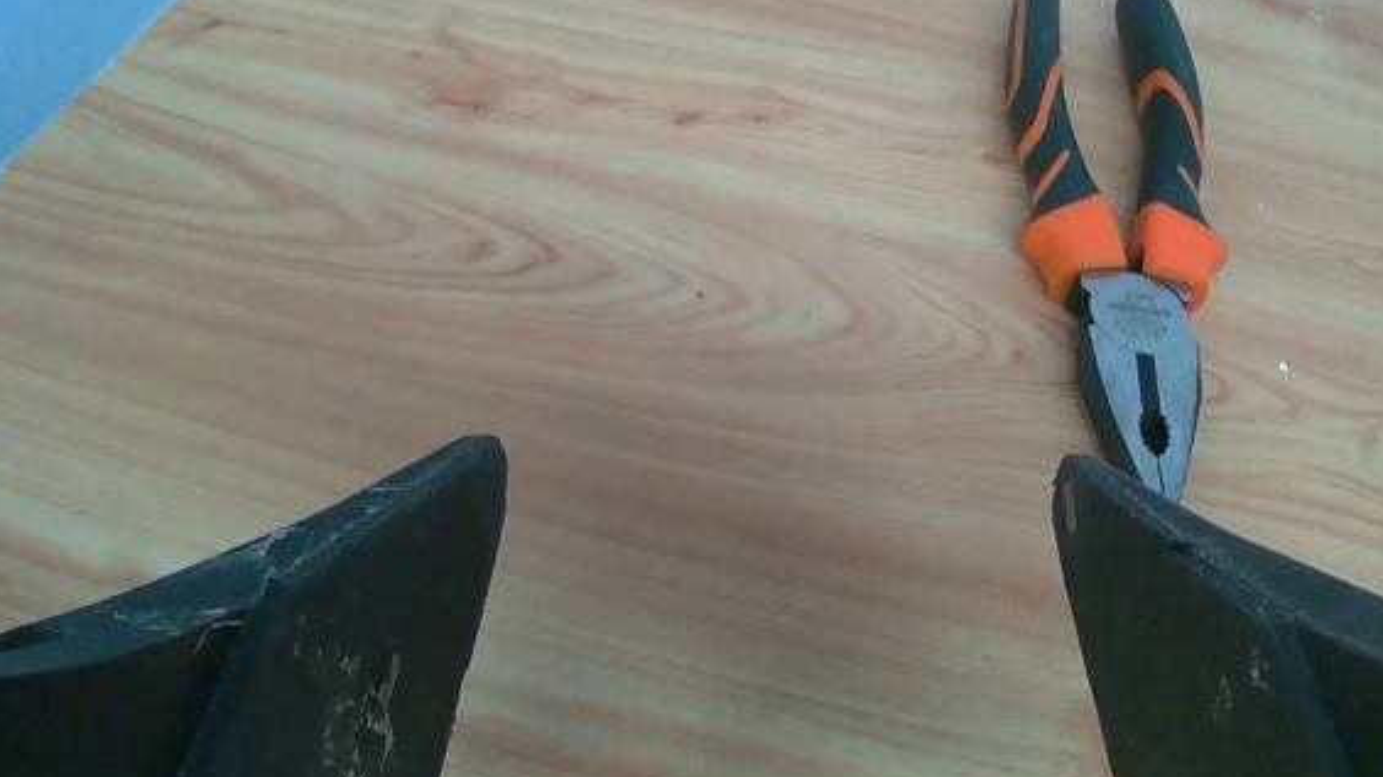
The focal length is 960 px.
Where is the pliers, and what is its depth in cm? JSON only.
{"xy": [1134, 297], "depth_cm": 24.9}
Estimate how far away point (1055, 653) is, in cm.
21.1
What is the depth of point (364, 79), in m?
0.299
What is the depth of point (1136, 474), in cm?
22.4
